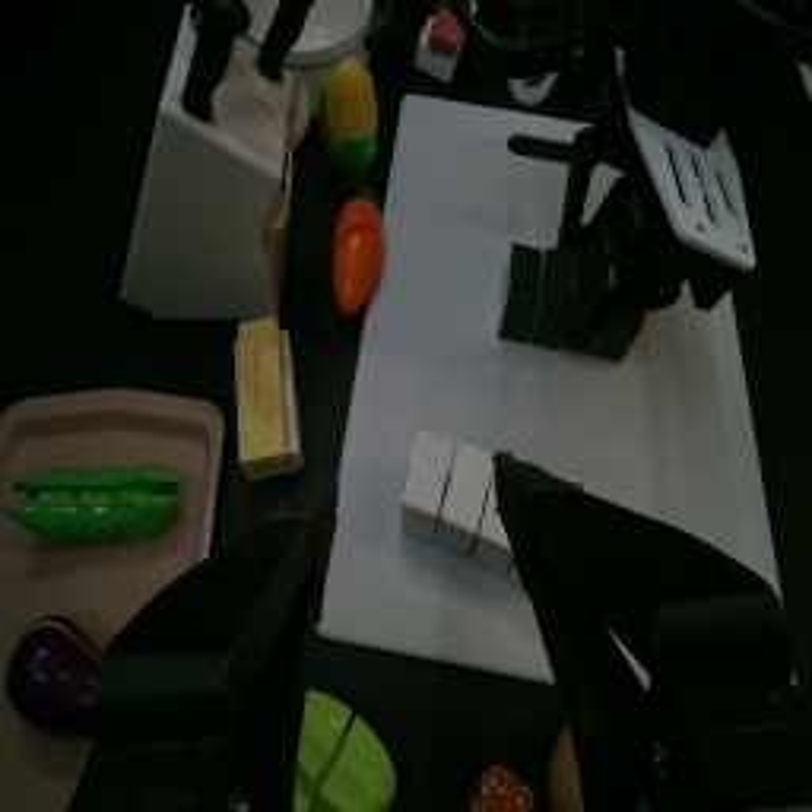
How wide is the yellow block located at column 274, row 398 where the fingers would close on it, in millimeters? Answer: 34mm
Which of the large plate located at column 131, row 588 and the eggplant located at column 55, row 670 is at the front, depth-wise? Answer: the eggplant
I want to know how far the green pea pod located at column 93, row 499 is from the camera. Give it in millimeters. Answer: 277mm
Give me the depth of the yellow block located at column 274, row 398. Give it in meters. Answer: 0.299m
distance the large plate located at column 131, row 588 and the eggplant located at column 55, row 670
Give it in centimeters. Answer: 5.2cm
